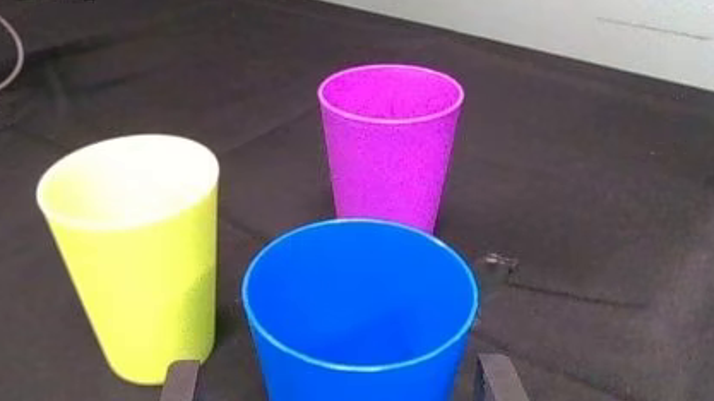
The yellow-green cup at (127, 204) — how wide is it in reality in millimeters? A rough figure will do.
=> ~52 mm
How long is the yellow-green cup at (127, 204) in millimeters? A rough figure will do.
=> ~93 mm
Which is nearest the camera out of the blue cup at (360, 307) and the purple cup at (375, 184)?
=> The blue cup
